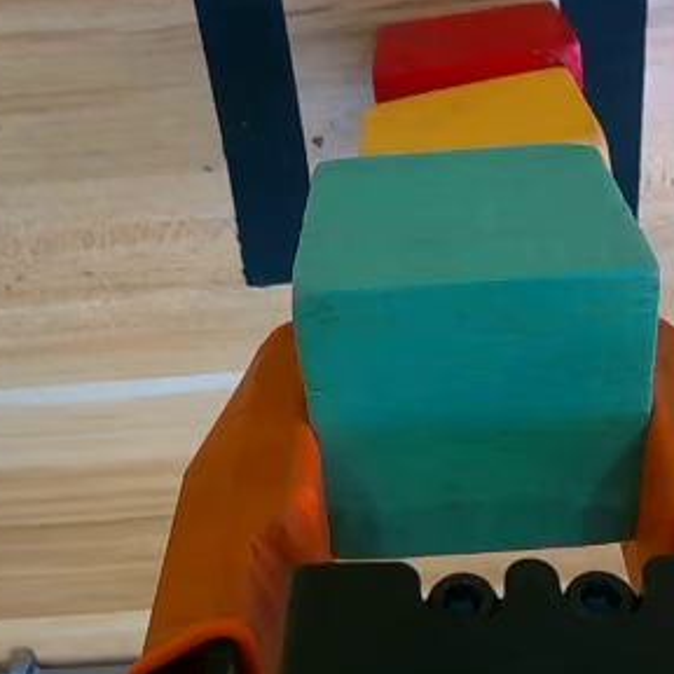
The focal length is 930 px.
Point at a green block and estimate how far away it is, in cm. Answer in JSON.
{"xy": [473, 284], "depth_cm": 9.8}
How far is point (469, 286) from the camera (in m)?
0.098
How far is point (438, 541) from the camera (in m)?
0.119
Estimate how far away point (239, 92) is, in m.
0.218
